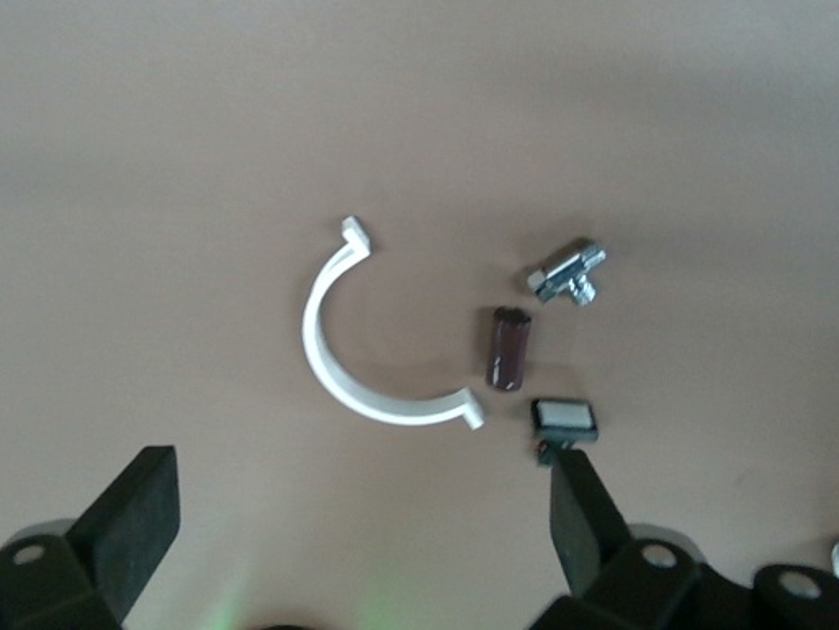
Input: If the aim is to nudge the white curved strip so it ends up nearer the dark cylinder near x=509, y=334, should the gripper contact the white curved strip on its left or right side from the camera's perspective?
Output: left
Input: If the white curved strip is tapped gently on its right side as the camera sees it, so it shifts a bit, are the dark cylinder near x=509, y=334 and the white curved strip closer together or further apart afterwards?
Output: further apart
